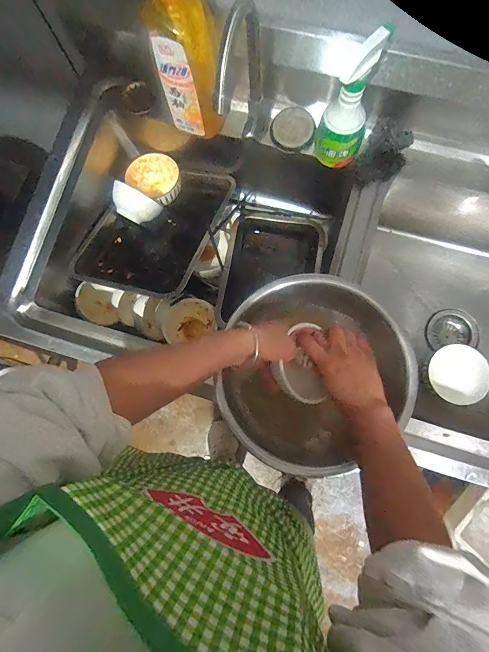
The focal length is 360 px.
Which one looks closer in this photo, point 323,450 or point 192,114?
point 323,450

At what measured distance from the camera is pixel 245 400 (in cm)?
55.1

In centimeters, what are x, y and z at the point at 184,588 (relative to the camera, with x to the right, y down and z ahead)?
(-3.4, 14.9, 20.4)

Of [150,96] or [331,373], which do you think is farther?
[150,96]

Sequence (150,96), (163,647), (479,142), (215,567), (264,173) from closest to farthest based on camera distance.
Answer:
(163,647), (215,567), (479,142), (150,96), (264,173)

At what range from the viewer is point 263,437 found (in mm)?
562

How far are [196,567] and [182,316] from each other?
0.556m

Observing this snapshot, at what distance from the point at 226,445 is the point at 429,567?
959 mm

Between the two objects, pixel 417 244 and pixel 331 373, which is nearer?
pixel 331 373

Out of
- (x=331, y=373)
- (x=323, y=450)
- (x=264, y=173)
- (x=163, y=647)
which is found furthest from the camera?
(x=264, y=173)

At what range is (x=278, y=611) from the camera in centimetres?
21.8

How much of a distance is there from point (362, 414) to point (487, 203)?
513 millimetres

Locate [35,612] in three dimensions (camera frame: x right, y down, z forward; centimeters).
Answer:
(-9.8, 13.4, 16.6)

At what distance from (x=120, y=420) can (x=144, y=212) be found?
0.556m

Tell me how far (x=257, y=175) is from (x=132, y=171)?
11.01 inches

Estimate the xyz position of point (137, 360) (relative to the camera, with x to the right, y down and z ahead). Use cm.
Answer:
(-11.0, 3.5, 36.6)

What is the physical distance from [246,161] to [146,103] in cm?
23.0

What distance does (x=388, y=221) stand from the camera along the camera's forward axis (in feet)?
2.512

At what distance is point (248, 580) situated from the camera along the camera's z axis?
232 millimetres

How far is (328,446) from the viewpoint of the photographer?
0.529 meters

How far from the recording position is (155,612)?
17.3cm

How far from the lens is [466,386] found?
2.271 feet

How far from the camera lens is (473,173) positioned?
0.638 meters
